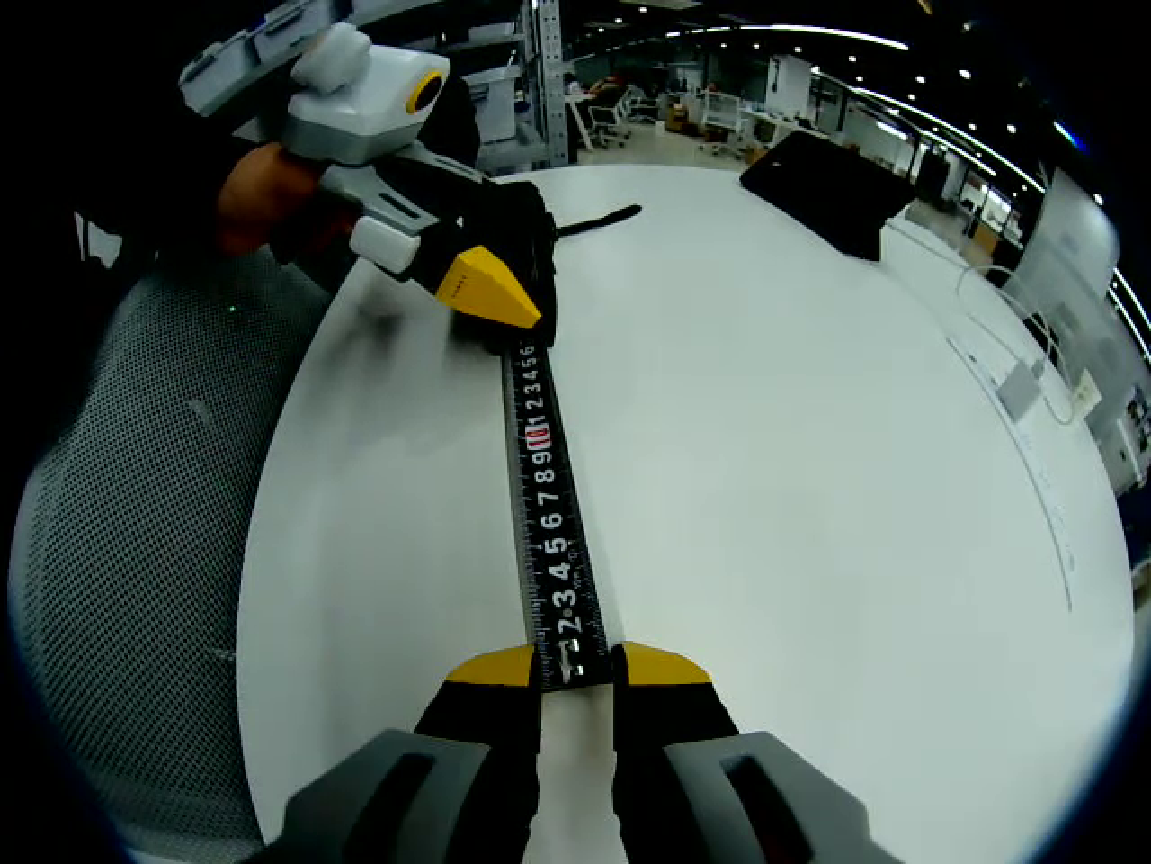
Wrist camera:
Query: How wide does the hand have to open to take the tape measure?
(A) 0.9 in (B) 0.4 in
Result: A
